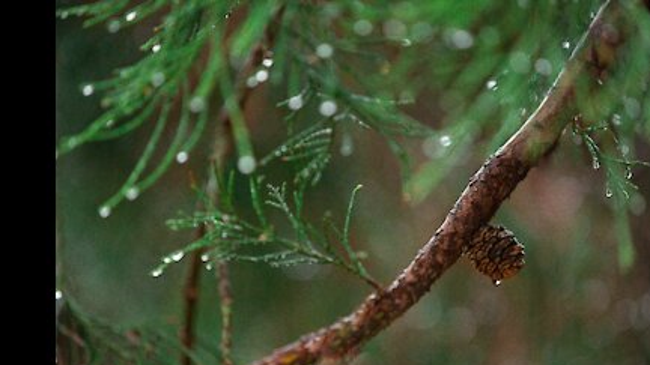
the evergreen sprig located at (270, 241) range from camera: 0.653 m
the small pine cone located at (495, 253) observed depth: 0.609 m
d(the evergreen sprig located at (270, 241), the small pine cone located at (495, 253)): 0.100 m
pixel (361, 320) z distance from camera: 0.622 m
measured depth of pixel (173, 42): 0.647 m
pixel (190, 23) → pixel (361, 320) length: 0.138 m
estimated depth of pixel (190, 23): 0.635 m
pixel (592, 47) z-depth: 0.606 m
